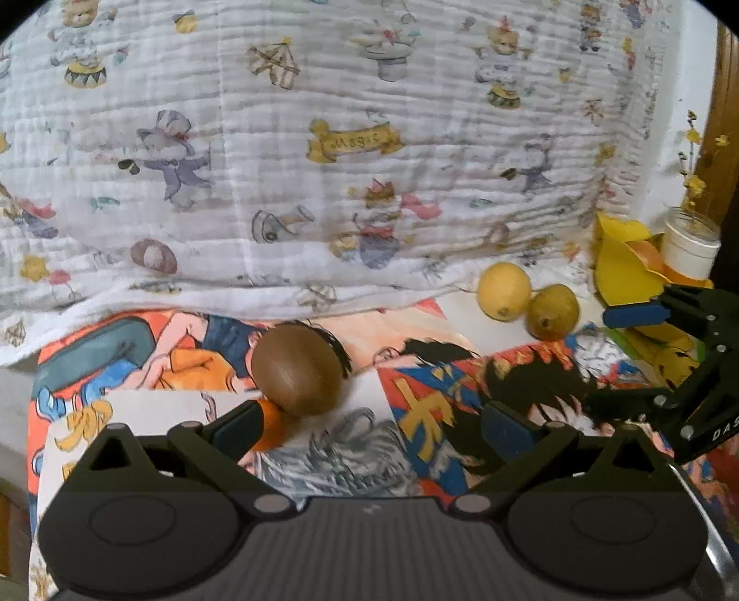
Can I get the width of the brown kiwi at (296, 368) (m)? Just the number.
0.065

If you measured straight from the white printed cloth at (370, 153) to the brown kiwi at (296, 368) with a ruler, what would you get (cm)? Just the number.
15.8

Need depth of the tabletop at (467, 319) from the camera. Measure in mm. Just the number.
329

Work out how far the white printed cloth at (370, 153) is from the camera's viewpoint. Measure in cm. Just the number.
22.7

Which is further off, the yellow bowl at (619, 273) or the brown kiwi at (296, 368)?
yellow bowl

